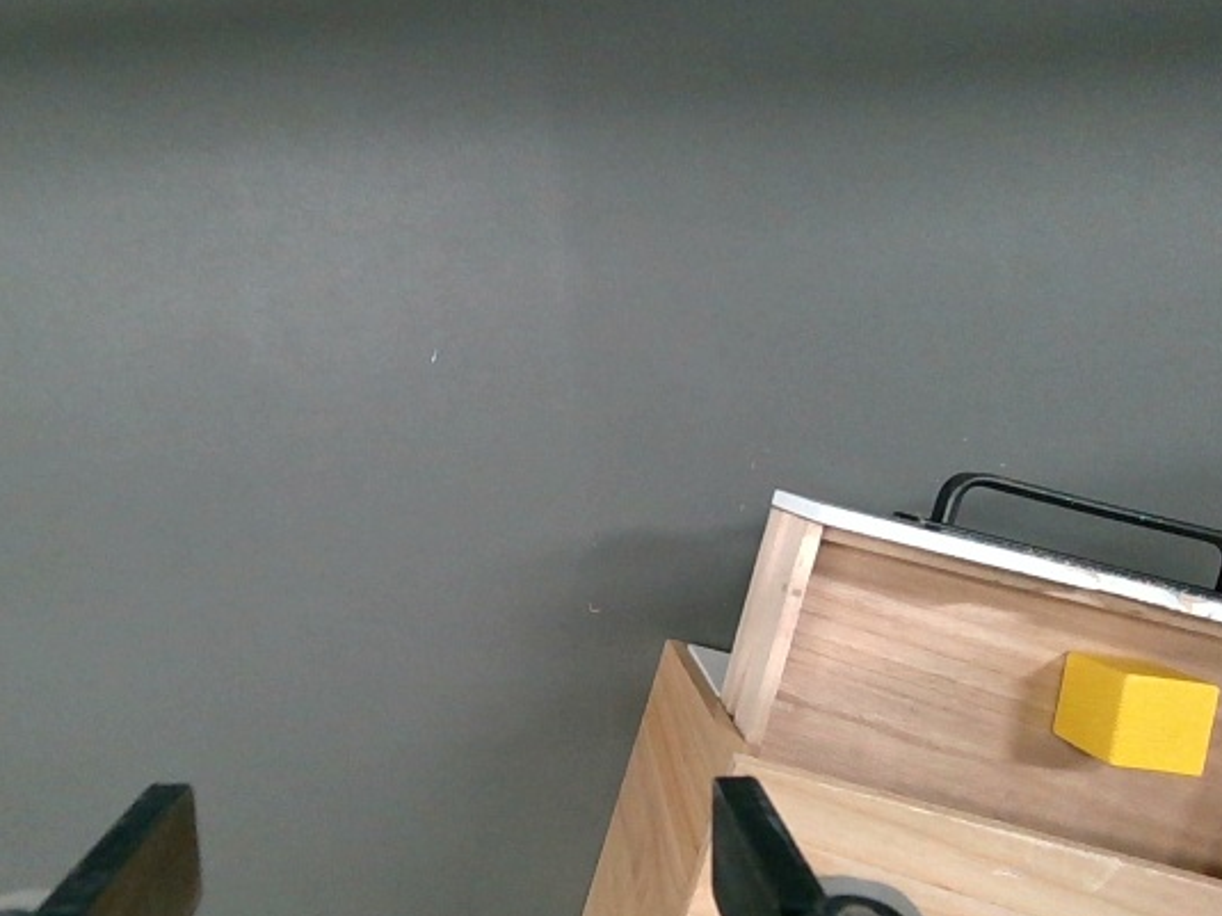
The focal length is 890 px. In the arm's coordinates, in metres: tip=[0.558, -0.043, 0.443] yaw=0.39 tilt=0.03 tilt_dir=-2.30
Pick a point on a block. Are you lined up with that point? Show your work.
Block: at (1134, 711)
Where the gripper would land: (517, 527)
Error right in the picture: about 0.317 m
Error up in the picture: about -0.079 m
Picture right, in the arm's axes = (cos(yaw), sin(yaw)) = (cos(0.39), sin(0.39)) = (0.925, 0.380)
Picture up, in the arm's axes = (-sin(yaw), cos(yaw)) = (-0.380, 0.925)
Move = error right * picture right + error up * picture up = 0.317 * (0.925, 0.380) + (-0.079) * (-0.380, 0.925) = (0.323, 0.047) m
New position = tip + move = (0.558, -0.043) + (0.323, 0.047) = (0.881, 0.004) m
Length of the move = sqrt(0.323^2 + 0.047^2) = 0.326 m
Lined up (within 0.02 m)? 0.326 >= 0.02, so no
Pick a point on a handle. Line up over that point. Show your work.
Handle: at (1088, 505)
Where the gripper would land: (517, 527)
Error right in the picture: about 0.305 m
Error up in the picture: about 0.024 m
Picture right, in the arm's axes = (cos(yaw), sin(yaw)) = (cos(0.39), sin(0.39)) = (0.925, 0.380)
Picture up, in the arm's axes = (-sin(yaw), cos(yaw)) = (-0.380, 0.925)
Move = error right * picture right + error up * picture up = 0.305 * (0.925, 0.380) + 0.024 * (-0.380, 0.925) = (0.273, 0.138) m
New position = tip + move = (0.558, -0.043) + (0.273, 0.138) = (0.831, 0.095) m
Length of the move = sqrt(0.273^2 + 0.138^2) = 0.306 m
Lined up before the move (within 0.02 m)? 0.306 >= 0.02, so no
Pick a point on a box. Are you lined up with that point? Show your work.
Box: at (658, 880)
Where the gripper would land: (517, 527)
Error right in the picture: about 0.077 m
Error up in the picture: about -0.178 m
Picture right, in the arm's axes = (cos(yaw), sin(yaw)) = (cos(0.39), sin(0.39)) = (0.925, 0.380)
Picture up, in the arm's axes = (-sin(yaw), cos(yaw)) = (-0.380, 0.925)
Move = error right * picture right + error up * picture up = 0.077 * (0.925, 0.380) + (-0.178) * (-0.380, 0.925) = (0.139, -0.135) m
New position = tip + move = (0.558, -0.043) + (0.139, -0.135) = (0.697, -0.178) m
Length of the move = sqrt(0.139^2 + (-0.135)^2) = 0.194 m
Lined up (within 0.02 m)? 0.194 >= 0.02, so no
